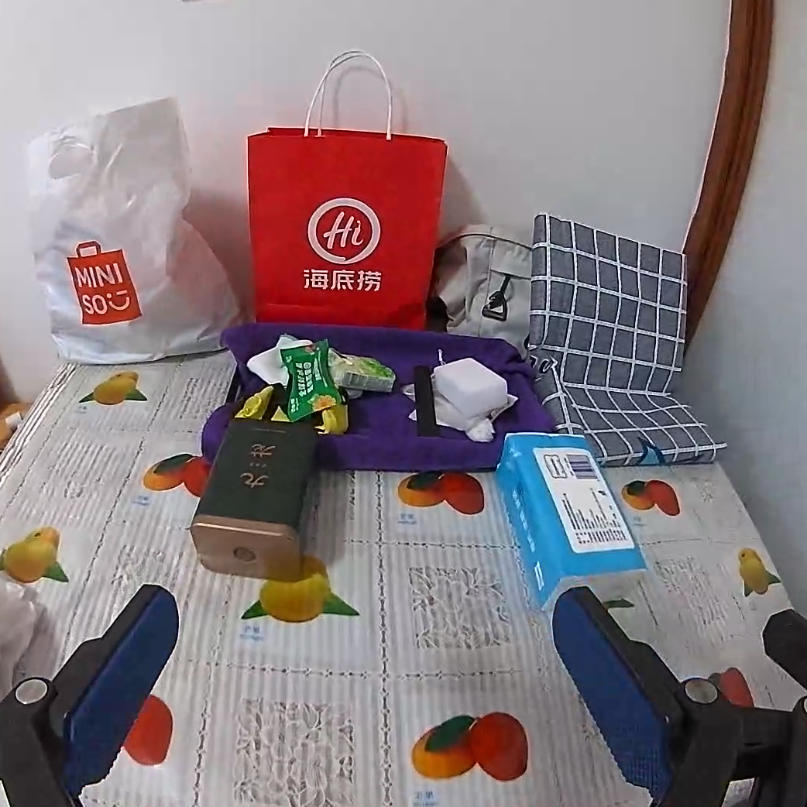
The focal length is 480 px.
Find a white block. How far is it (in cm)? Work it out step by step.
Pixel: (471, 381)
Endpoints: (454, 405), (485, 367)
Size in the image = √((485 - 454)² + (405 - 367)²) = 49 px
True size ≈ 5.4 cm
Distance = focal length · true size / size in the image = 480 · 5.4 / 49 = 52.9 cm
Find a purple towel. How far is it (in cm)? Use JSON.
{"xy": [451, 447], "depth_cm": 44.3}
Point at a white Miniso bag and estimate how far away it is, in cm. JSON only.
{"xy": [118, 245], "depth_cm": 41.6}
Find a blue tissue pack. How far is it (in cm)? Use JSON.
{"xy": [571, 516], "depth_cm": 35.9}
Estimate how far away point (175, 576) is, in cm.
35.6
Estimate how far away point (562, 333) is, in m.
0.534
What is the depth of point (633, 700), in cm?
7.0
